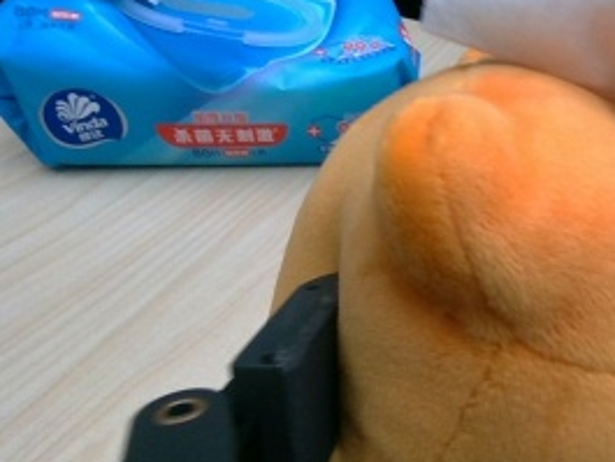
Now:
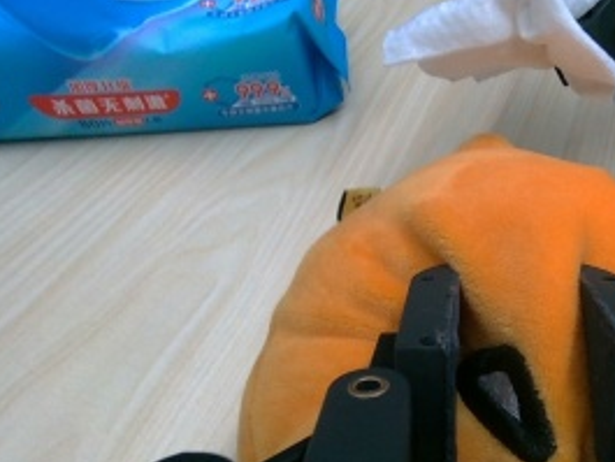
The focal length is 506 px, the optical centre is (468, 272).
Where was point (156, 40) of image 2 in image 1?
[278, 78]
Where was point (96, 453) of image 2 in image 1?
hidden
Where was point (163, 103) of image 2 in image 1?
[271, 136]
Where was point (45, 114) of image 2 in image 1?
[165, 142]
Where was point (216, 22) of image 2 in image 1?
[330, 66]
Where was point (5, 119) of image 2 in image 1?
[130, 145]
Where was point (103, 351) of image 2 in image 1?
[209, 355]
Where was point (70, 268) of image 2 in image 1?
[178, 278]
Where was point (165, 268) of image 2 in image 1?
[268, 282]
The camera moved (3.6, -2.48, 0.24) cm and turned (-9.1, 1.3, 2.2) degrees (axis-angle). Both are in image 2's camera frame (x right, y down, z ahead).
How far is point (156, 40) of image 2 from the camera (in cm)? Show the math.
Same point in image 1: (278, 78)
Lens distortion: small
With the camera's turn undone = (278, 78) rotated by (9.1, -1.3, -2.2) degrees = (240, -15)
Disparity in x = 240 − 156 = 84 px
Pixels from centre = 240 − 468 = -228 px
Depth = (focal length × move right − pixels from centre × move ahead) ÷ disparity = (506 × 3.6 − (-228) × 0.24) ÷ 84 = (1821.6 − (-54.72)) ÷ 84 = 1876.32 ÷ 84 = 22.3 cm
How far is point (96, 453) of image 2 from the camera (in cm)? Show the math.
Same point in image 1: hidden, so can't triangulate
Depth by eye ≈ 16.8 cm
